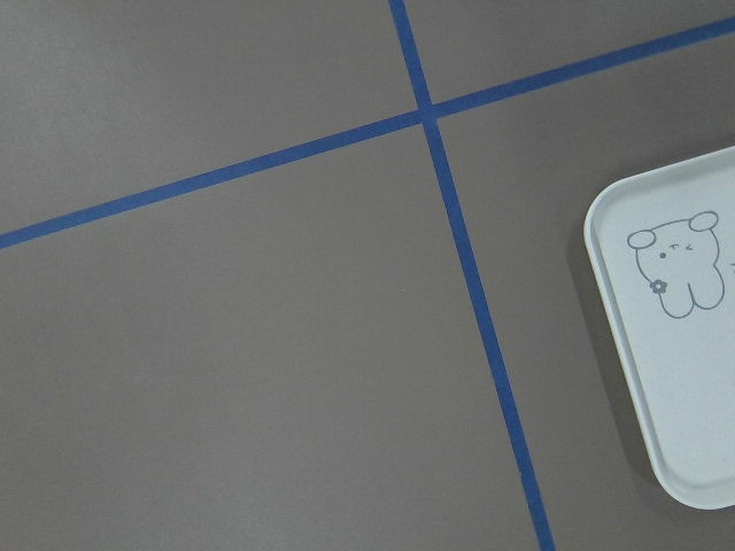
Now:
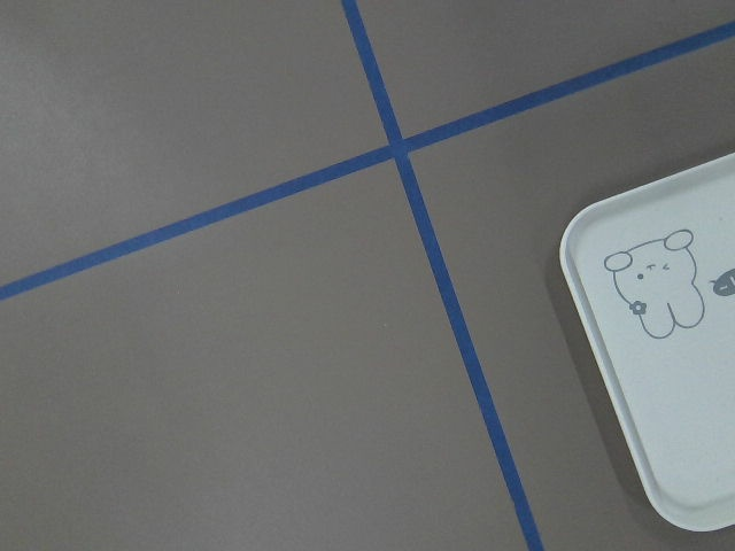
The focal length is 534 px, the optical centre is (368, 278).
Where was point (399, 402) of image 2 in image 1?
[413, 368]
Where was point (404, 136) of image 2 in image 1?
[434, 102]
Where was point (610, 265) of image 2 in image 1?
[633, 242]
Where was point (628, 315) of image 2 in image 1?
[648, 293]
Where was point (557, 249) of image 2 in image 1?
[581, 223]
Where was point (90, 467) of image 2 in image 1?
[97, 418]
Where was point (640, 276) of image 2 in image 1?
[662, 255]
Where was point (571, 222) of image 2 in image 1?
[598, 196]
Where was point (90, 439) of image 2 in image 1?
[99, 389]
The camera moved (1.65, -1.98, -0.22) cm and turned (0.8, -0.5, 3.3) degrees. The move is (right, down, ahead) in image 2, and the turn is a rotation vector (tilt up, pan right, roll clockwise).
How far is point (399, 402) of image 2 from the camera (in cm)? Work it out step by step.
Same point in image 1: (413, 368)
Lens distortion: small
Corrected for the turn = (413, 368) rotated by (-0.8, 0.5, -3.3) degrees = (423, 373)
Disparity in y = 373 - 402 = -29 px
Pixels from centre = 373 - 278 = 95 px
Depth = (focal length * move down - pixels from centre * move ahead) / disparity = (534 * (-1.98) - 95 * (-0.22)) / (-29) = (-1057.32 - (-20.9)) / (-29) = -1036.42 / (-29) = 35.7 cm
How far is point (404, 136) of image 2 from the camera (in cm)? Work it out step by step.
Same point in image 1: (434, 102)
Lens distortion: small
Corrected for the turn = (434, 102) rotated by (-0.8, 0.5, -3.3) degrees = (428, 106)
Disparity in y = 106 - 136 = -30 px
Pixels from centre = 106 - 278 = -172 px
Depth = (focal length * move down - pixels from centre * move ahead) / disparity = (534 * (-1.98) - (-172) * (-0.22)) / (-30) = (-1057.32 - 37.84) / (-30) = -1095.16 / (-30) = 36.5 cm
